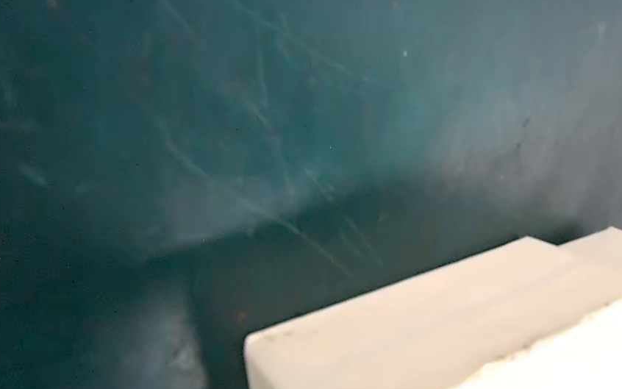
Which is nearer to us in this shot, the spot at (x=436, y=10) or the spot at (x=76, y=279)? the spot at (x=76, y=279)
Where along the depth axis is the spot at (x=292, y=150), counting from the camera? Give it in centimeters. approximately 8.9 cm
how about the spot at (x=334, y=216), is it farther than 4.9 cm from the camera yes
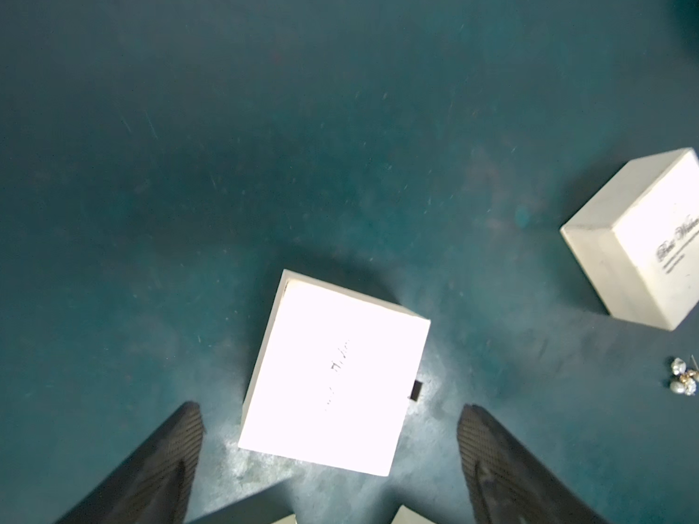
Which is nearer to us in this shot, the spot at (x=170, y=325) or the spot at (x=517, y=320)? the spot at (x=170, y=325)
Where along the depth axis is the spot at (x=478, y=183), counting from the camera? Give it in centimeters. approximately 20.2 cm
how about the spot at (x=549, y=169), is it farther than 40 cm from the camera no
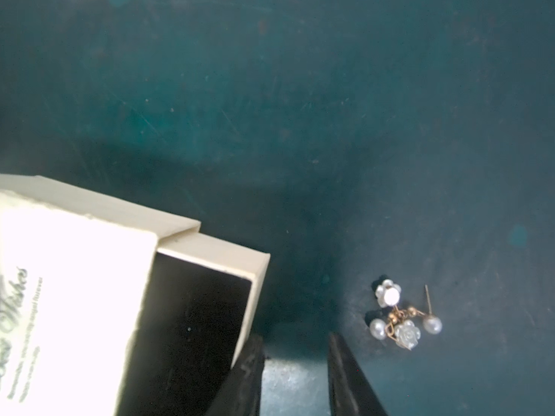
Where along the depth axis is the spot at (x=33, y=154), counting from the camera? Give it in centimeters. approximately 12.2 cm
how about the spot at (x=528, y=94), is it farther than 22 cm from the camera no
